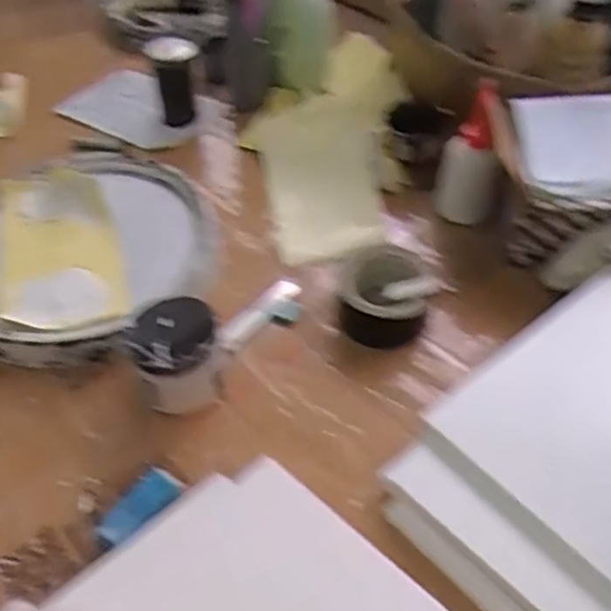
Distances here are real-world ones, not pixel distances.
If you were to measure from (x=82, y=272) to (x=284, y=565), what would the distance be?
39.6 cm

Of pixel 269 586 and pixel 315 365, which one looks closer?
pixel 269 586

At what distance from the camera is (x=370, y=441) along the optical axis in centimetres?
60.1

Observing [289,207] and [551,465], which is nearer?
[551,465]

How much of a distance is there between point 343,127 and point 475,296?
10.20 inches

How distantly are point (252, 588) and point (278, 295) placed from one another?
0.351 metres

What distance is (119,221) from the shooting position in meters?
0.741

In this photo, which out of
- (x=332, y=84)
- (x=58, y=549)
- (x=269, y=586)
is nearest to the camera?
(x=269, y=586)

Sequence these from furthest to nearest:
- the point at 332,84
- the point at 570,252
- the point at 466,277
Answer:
the point at 332,84 > the point at 466,277 > the point at 570,252

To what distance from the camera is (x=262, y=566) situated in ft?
1.295

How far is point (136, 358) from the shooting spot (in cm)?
55.0

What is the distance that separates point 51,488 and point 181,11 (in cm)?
78.0

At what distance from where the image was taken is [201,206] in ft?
2.331

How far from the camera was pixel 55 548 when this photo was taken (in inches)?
20.47

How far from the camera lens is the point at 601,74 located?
0.683 meters

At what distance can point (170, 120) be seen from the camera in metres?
0.864

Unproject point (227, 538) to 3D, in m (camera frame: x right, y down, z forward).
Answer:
(-0.048, 0.143, 0.405)

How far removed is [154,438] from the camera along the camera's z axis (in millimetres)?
597

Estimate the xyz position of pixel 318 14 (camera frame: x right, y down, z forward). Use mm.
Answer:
(17, -371, 834)

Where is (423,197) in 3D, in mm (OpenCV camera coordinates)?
(141, -129, 788)

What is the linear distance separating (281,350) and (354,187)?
0.814 feet

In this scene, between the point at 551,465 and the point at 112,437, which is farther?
the point at 551,465

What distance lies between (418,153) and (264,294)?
0.244 m
